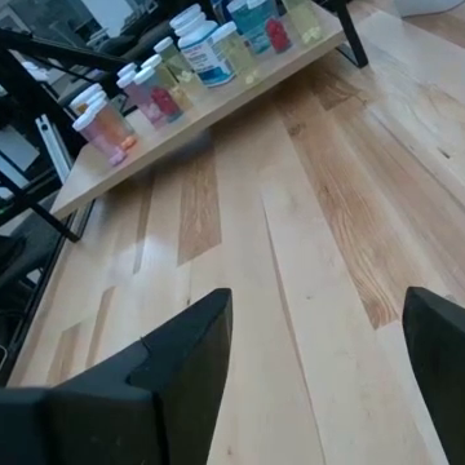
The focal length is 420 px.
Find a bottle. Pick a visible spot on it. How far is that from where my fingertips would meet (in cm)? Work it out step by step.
Where the fingertips would meet: pixel (321, 307), depth ≈ 10.9 cm
Bottle: pixel (227, 40), depth ≈ 46.5 cm
Ahead = object depth - fingertip depth = 46.5 - 10.9 = 35.6 cm
Right of the fingertips ≈ -7.0 cm
Down from the fingertips ≈ -23.7 cm
Total distance = √(ahead² + right² + down²) = √(35.6² + (-7.0)² + (-23.7)²) = 43.3 cm
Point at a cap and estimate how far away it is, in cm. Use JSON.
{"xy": [153, 60], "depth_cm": 48.9}
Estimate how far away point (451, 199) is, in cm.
25.6
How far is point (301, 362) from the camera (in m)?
0.230
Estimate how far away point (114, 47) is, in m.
0.956
